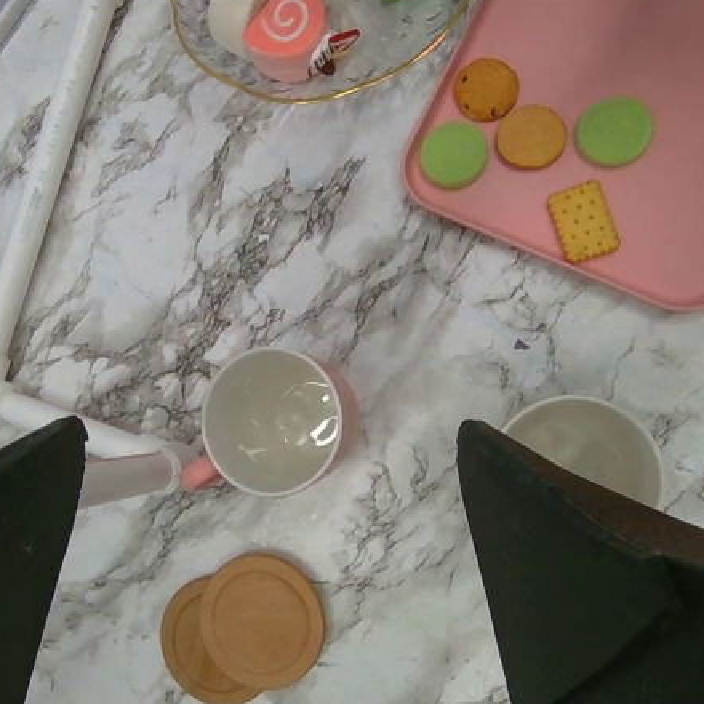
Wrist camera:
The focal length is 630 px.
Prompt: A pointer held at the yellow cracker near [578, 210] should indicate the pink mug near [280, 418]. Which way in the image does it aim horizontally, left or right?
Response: Left.

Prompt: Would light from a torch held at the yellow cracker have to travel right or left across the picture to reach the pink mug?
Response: Left.

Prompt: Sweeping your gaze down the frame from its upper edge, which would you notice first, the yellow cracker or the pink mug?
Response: The yellow cracker.

